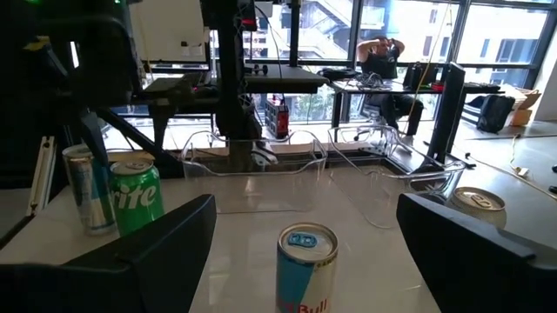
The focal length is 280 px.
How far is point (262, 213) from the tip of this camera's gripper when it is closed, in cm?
43.2

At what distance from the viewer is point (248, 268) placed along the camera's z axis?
15.77 inches

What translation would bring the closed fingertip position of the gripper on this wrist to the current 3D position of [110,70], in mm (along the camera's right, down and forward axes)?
(-199, -114, 200)

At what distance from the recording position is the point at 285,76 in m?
1.293

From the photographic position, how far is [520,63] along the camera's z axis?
4576 millimetres

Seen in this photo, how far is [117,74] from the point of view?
12.16 inches

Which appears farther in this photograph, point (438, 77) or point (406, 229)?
point (438, 77)

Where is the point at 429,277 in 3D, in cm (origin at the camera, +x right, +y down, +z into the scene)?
(4.6, 3.8, 8.8)

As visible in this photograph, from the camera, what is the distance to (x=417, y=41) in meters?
4.054

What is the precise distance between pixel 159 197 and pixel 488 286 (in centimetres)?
44.0

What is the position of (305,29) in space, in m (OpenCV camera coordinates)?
(0.286, -1.624, 3.606)

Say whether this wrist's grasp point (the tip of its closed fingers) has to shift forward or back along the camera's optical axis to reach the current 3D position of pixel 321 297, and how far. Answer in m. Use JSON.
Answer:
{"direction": "forward", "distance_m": 0.135}

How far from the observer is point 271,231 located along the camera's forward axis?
1.576ft

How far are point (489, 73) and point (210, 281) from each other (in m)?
5.622

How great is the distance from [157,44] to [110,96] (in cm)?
293.8

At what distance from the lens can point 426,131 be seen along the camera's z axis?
3.443m

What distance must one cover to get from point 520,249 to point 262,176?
56.0 centimetres

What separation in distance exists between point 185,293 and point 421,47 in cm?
480.2

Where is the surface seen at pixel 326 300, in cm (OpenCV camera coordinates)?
(3.9, 12.7, 25.0)

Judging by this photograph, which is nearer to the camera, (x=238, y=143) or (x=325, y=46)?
(x=238, y=143)

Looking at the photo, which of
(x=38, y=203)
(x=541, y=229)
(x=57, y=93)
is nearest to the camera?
(x=57, y=93)

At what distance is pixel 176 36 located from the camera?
276.3 cm

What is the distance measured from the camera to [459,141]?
3.980 meters

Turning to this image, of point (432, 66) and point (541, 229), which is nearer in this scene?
point (541, 229)

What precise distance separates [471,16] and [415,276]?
5054mm

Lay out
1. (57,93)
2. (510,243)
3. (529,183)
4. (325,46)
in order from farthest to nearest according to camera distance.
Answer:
1. (325,46)
2. (529,183)
3. (57,93)
4. (510,243)

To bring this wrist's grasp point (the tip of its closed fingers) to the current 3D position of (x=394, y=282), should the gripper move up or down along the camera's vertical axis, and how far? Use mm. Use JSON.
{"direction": "down", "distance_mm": 154}
